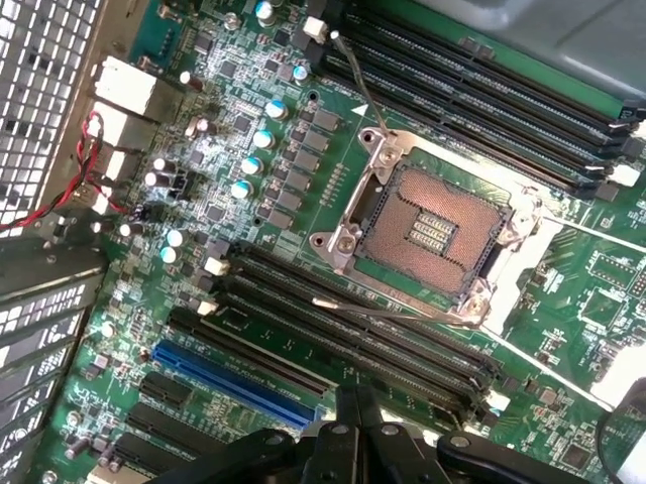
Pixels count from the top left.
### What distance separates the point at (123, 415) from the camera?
approx. 22.2 centimetres

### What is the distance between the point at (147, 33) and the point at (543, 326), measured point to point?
approx. 23.8 centimetres

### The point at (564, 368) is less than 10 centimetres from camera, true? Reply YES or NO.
NO

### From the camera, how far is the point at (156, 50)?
approx. 18.8 centimetres

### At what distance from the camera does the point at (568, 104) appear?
approx. 17.9 centimetres

